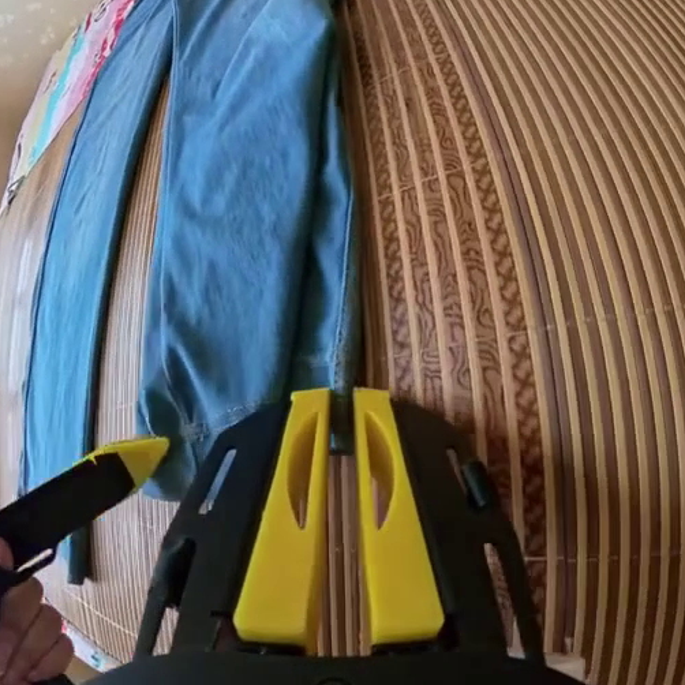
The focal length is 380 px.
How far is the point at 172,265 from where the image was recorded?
0.23 metres

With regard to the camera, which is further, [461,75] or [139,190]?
[139,190]

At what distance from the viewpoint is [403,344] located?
0.16 meters

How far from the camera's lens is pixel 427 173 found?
0.17 m

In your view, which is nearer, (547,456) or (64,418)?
(547,456)

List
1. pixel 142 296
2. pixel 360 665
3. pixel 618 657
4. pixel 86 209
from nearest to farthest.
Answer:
pixel 360 665
pixel 618 657
pixel 142 296
pixel 86 209

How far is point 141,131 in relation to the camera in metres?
0.33

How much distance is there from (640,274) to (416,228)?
9.7cm

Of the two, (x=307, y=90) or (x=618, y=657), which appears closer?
(x=618, y=657)

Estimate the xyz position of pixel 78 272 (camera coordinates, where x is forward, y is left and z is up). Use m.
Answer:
(0.345, 0.275, 0.083)

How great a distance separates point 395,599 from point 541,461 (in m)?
0.09

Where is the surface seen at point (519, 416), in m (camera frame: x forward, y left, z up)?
(0.133, -0.067, -0.026)

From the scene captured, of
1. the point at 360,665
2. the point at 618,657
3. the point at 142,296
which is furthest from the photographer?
the point at 142,296

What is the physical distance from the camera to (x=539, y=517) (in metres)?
0.12

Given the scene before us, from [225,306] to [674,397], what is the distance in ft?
0.68

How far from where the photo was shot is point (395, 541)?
6.9 centimetres

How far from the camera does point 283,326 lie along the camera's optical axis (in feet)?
0.58

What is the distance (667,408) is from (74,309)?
45.5cm

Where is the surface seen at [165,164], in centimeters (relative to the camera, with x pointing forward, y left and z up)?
(26.4, 13.4, 14.1)

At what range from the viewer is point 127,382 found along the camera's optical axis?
260mm

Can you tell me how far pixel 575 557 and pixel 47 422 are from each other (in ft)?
1.55

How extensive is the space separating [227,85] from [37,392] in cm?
39.4

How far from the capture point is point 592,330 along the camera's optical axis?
0.13 metres
